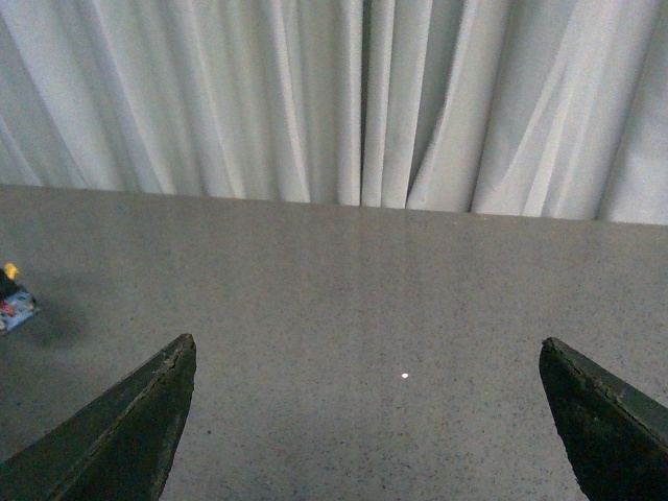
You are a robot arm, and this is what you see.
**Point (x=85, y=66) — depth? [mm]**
673

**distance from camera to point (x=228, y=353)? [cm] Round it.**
41

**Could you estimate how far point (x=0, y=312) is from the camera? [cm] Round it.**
45

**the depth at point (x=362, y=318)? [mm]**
450

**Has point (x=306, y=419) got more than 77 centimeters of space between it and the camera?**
No

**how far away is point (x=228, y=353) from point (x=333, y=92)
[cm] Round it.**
40

